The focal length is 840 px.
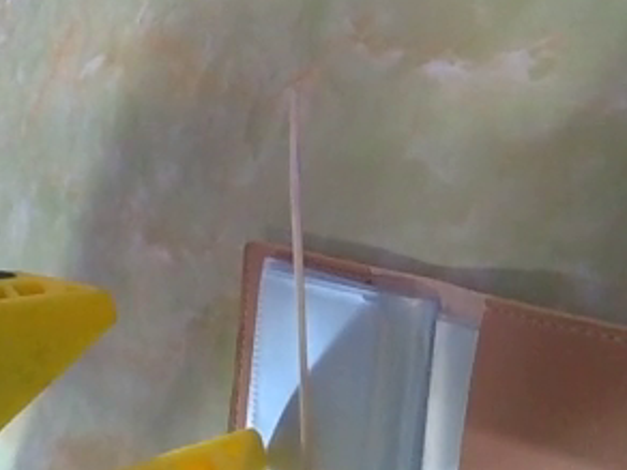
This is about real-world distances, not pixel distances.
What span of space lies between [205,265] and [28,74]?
240 millimetres

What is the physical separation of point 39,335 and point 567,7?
0.681ft

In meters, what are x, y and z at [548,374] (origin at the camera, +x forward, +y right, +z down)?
(0.177, 0.049, 0.029)

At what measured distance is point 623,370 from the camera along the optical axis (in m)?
0.17

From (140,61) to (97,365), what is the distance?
0.13m

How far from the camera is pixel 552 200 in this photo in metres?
0.18

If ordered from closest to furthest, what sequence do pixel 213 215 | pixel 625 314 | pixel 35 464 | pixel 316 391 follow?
pixel 625 314 → pixel 316 391 → pixel 213 215 → pixel 35 464

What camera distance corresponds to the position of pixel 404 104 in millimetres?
223

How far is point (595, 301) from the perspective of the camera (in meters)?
0.17

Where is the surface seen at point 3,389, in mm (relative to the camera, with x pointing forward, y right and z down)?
(293, -109, 54)

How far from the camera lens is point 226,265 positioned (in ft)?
0.94

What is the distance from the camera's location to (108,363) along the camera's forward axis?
1.161 ft

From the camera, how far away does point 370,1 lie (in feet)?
0.78

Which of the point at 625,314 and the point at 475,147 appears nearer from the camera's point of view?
the point at 625,314

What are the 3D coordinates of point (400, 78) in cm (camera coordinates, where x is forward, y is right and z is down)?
(22.5, 2.3, -4.2)

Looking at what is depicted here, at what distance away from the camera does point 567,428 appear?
172 millimetres

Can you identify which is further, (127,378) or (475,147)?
(127,378)

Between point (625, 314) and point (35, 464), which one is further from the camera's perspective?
point (35, 464)

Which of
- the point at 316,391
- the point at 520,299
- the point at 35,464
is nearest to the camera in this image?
the point at 520,299

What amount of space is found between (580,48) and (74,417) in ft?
0.94

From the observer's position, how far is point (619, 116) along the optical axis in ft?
0.56

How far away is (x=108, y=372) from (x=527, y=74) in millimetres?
231

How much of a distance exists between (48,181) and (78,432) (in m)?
0.13
